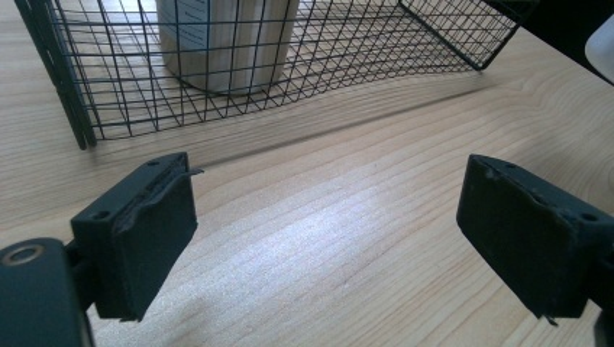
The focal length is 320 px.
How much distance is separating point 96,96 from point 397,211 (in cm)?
19.4

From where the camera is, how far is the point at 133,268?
68 millimetres

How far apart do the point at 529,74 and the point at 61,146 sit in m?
0.457

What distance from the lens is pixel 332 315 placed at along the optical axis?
5.58 inches

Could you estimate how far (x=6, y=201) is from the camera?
0.139 m

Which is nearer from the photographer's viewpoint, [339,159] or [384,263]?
[384,263]

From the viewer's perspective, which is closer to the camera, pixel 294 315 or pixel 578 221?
pixel 578 221

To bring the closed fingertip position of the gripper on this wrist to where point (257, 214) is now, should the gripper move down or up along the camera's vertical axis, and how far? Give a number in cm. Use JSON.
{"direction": "down", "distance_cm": 2.6}

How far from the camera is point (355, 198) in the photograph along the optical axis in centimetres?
18.7

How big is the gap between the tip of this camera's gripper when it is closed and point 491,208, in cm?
5.3

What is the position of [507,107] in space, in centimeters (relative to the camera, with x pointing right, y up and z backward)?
(19.6, 6.5, -30.6)

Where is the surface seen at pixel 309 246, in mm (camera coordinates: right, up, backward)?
(1, -37, -160)

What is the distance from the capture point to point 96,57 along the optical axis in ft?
0.676

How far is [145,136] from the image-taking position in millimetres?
178

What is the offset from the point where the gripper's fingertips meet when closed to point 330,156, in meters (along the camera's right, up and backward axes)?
(0.011, 0.006, -0.096)

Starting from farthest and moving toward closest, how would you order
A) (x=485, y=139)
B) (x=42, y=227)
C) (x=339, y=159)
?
(x=485, y=139) > (x=339, y=159) > (x=42, y=227)

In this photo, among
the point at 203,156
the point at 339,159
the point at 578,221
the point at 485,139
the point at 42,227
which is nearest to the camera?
the point at 578,221

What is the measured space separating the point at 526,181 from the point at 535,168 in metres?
0.231

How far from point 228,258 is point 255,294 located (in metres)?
0.021

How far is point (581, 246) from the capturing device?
0.054m

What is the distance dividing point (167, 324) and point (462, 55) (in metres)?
0.372

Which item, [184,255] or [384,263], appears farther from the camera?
[384,263]

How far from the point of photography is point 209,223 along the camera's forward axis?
6.11 inches

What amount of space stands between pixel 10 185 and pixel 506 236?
19.5cm

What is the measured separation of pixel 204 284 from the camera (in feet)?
0.450

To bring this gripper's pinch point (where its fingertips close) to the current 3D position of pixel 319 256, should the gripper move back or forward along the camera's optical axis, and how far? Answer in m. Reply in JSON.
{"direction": "forward", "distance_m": 0.050}

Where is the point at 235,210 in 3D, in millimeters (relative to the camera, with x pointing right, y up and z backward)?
(-37, -19, -163)
